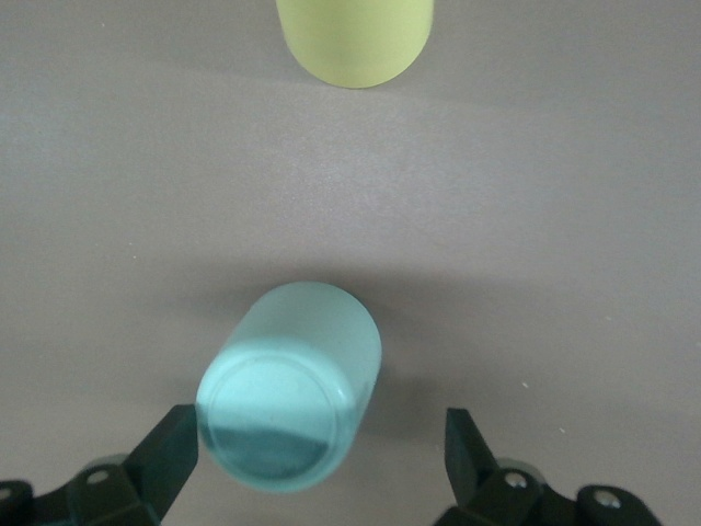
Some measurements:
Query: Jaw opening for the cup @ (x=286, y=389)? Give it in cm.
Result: 5.2 cm.
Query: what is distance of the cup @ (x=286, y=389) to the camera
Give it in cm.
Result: 13.4 cm.
